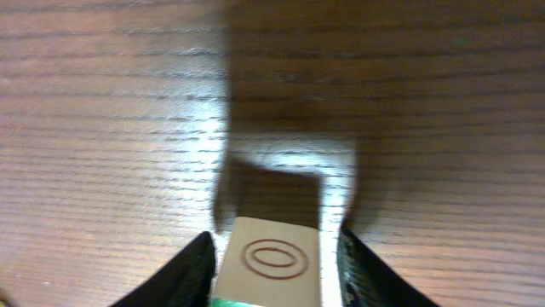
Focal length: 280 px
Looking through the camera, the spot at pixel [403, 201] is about 3 inches away.
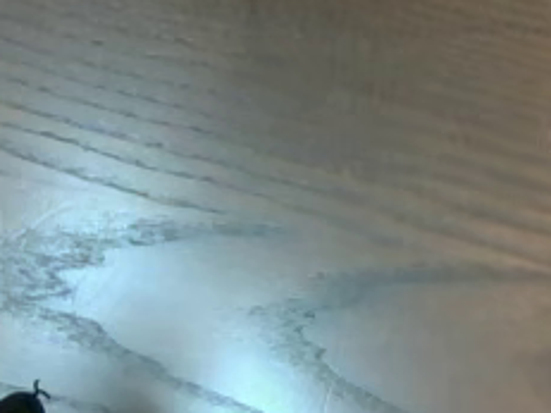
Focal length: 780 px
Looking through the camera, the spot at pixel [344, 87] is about 10 inches away.
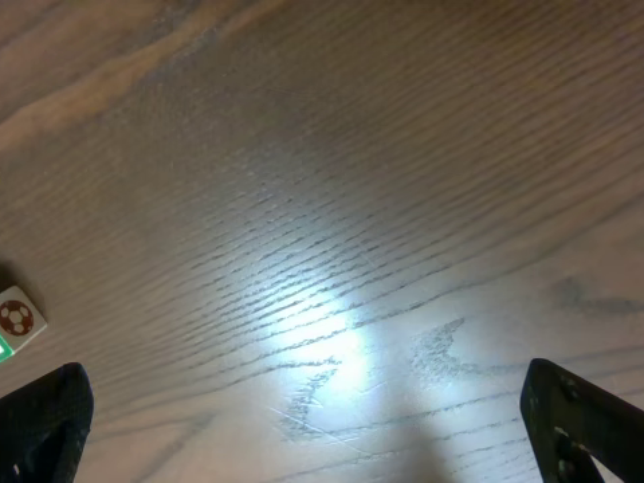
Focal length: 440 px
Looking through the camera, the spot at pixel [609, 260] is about 9 inches away.
